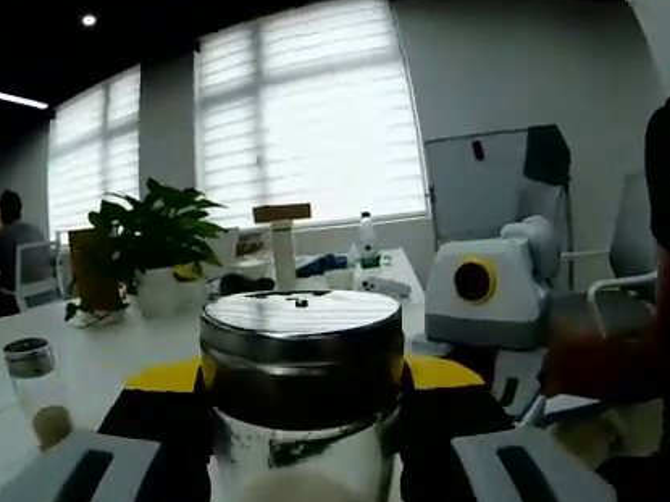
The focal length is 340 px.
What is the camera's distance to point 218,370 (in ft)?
0.249

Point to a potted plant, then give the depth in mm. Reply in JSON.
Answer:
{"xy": [154, 249], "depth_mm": 788}

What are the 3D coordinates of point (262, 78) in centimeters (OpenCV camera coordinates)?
(-55.4, -133.7, 235.4)

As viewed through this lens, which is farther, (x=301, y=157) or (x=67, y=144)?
(x=67, y=144)

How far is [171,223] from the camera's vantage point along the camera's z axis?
778mm

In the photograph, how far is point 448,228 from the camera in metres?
1.937

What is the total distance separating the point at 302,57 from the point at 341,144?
77.3 cm

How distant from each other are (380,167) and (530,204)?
3.412ft

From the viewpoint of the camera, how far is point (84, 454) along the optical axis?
1.84 inches

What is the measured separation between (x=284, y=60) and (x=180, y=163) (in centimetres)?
120.0

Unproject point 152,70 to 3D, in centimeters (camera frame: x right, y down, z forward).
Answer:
(-168.4, -164.7, 248.9)

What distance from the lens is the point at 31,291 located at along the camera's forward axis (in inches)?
62.94

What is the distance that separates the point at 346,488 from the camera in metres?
0.078

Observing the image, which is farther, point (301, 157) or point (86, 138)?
point (86, 138)

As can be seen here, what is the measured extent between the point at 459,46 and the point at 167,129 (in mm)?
2439

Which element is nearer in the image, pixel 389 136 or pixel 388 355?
pixel 388 355

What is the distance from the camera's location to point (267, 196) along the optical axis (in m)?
2.449

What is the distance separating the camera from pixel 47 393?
0.693 feet
